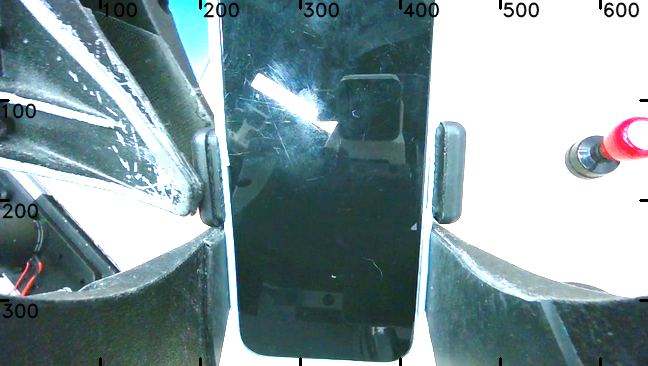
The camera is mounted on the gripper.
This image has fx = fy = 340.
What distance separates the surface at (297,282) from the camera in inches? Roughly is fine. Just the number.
5

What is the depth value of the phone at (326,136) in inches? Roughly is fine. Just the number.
5

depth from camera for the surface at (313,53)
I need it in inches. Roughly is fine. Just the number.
4

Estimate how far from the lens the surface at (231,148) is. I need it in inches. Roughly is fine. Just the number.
5

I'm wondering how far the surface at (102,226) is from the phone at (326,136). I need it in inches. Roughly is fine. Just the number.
15

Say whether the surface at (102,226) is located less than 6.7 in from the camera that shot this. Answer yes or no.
No

